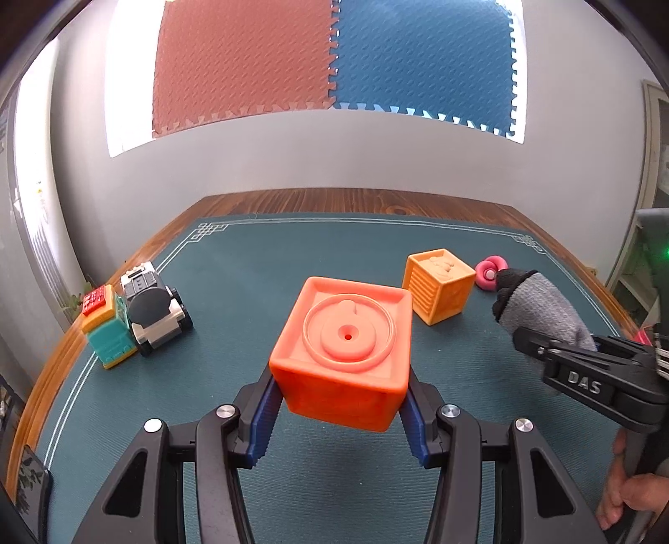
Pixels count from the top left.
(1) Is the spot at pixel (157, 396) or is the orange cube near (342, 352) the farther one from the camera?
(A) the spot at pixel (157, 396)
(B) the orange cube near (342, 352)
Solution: A
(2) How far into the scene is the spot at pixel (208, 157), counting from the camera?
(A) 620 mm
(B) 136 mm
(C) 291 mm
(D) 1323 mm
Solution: A
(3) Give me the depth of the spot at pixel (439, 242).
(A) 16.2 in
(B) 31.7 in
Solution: A
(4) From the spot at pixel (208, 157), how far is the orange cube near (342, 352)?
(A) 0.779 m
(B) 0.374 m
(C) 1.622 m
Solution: A
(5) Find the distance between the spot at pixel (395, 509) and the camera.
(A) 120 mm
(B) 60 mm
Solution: A
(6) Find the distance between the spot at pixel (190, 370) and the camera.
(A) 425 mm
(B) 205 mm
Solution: B
